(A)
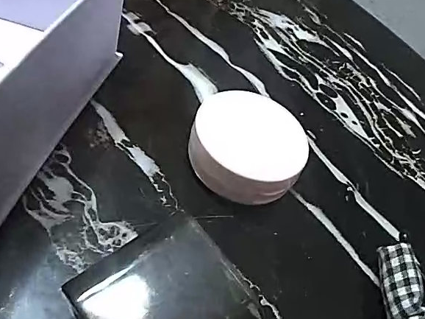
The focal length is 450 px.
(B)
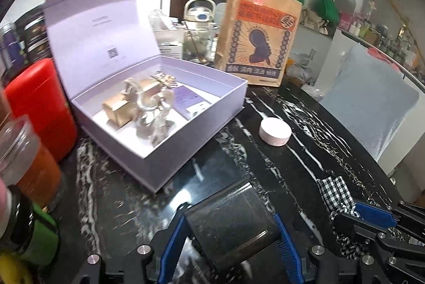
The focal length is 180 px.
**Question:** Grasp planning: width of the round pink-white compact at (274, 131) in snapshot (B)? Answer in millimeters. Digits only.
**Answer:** 50

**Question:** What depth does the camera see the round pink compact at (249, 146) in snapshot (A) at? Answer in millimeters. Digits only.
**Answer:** 175

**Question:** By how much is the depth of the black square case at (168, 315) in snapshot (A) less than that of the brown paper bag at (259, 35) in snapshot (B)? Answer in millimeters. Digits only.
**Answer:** 182

